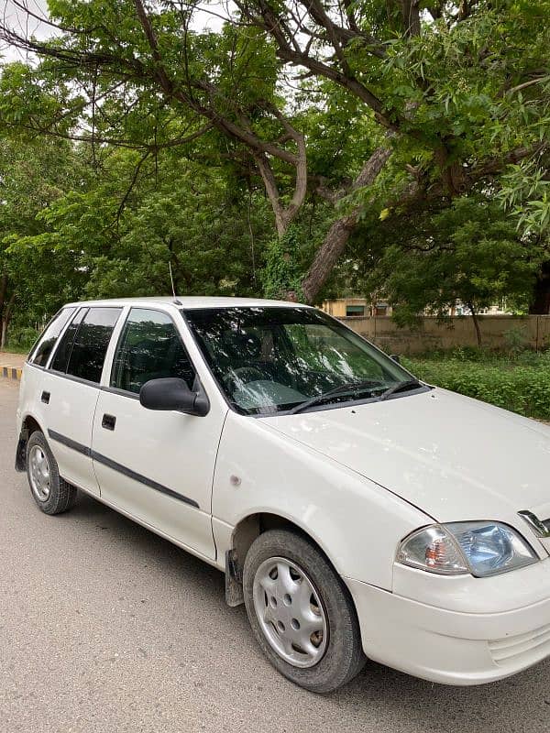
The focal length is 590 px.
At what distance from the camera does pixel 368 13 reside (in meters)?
8.15

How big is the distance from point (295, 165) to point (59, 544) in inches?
325

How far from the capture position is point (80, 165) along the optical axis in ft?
57.4

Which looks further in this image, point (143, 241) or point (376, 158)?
point (143, 241)

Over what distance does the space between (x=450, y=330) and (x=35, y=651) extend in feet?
60.3

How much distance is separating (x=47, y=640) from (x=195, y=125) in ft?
33.5

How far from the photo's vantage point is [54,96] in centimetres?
968

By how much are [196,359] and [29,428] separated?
8.31 ft

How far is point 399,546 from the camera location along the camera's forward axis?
7.22 ft

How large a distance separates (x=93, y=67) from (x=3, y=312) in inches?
679

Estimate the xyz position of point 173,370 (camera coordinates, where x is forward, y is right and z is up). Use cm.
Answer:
(347, -59, -2)

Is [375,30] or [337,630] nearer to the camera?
[337,630]

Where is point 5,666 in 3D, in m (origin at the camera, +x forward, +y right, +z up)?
(2.83, -1.29, -1.43)

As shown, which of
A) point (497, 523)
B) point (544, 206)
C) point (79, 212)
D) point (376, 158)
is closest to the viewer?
point (497, 523)

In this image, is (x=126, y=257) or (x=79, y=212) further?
(x=126, y=257)

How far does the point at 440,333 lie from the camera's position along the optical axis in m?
19.8

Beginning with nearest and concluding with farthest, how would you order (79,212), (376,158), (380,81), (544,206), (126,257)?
(544,206)
(380,81)
(376,158)
(79,212)
(126,257)

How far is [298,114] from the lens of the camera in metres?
12.1

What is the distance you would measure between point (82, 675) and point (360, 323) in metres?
19.6

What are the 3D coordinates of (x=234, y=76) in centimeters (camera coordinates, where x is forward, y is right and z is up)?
(896, -62, 438)

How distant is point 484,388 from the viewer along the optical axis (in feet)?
26.0

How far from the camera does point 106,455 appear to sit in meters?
3.82

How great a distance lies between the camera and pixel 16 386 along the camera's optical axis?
13586mm
